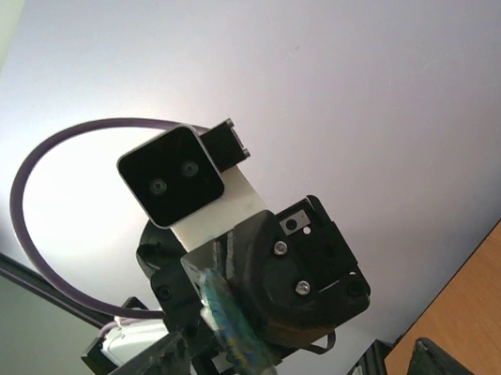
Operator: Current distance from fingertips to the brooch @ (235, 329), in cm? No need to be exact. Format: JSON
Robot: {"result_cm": 2}
